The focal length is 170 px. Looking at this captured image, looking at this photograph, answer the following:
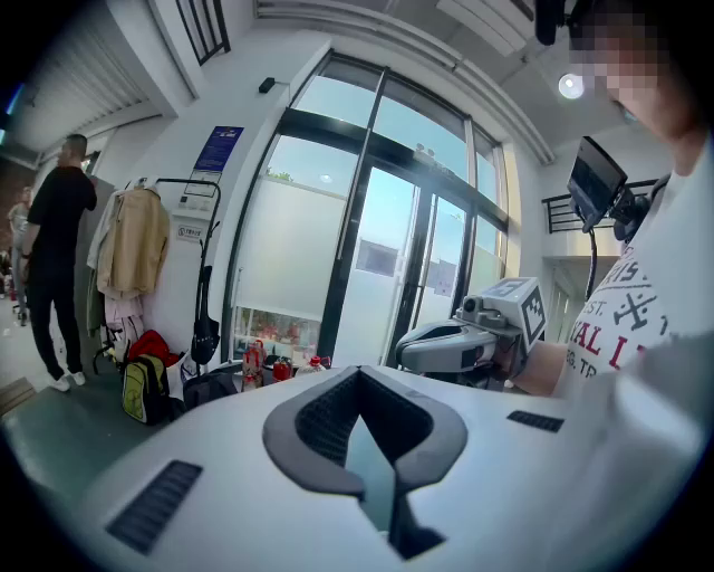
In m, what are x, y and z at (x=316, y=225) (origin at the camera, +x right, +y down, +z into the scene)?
(-0.400, -0.586, 1.555)

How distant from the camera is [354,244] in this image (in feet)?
5.27

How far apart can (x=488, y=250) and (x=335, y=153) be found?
2508 millimetres

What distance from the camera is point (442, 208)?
74.11 inches

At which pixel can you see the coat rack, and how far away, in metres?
(202, 285), 0.824 metres

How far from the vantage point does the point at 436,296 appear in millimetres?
1945

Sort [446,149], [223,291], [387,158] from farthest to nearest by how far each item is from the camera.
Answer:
[446,149] → [387,158] → [223,291]

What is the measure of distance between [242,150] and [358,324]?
1.91 meters

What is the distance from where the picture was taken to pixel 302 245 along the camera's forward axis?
1.53 meters

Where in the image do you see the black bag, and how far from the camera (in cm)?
(204,335), 74.2 cm

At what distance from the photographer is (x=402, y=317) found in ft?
5.96

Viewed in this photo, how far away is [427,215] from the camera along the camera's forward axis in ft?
5.93

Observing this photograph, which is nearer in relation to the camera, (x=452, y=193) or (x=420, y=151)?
(x=420, y=151)

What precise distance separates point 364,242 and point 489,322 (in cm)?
155.8

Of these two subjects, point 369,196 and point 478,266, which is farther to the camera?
point 478,266

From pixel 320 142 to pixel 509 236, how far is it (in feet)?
10.34

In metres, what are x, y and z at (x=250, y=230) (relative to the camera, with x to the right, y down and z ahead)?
(-1.002, -0.514, 1.383)

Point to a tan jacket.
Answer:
(134, 240)

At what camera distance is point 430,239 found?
184.0cm

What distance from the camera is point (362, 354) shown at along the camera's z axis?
176.1 cm
